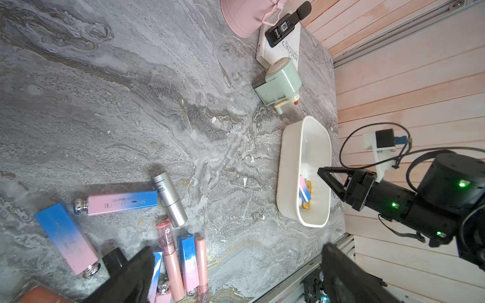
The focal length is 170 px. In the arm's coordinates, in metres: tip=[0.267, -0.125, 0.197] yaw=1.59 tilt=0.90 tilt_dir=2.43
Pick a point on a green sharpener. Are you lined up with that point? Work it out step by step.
Green sharpener: at (276, 85)
Spot straight below the gripper: (152, 212)
Error right in the picture ≈ 0.200 m
Error up in the picture ≈ 0.217 m
Picture right, in the arm's axes = (cos(yaw), sin(yaw)) = (cos(1.59), sin(1.59)) = (-0.019, 1.000)
Picture up, in the arm's axes = (-sin(yaw), cos(yaw)) = (-1.000, -0.019)
Move = error right × picture right + error up × picture up = 0.200 × (-0.019, 1.000) + 0.217 × (-1.000, -0.019) = (-0.221, 0.196) m
New position = tip + move = (0.267, -0.125) + (-0.221, 0.196) = (0.046, 0.071) m
Distance to move = √((-0.221)² + 0.196²) = 0.295 m
Lined up (within 0.02 m)? 0.295 ≥ 0.02, so no
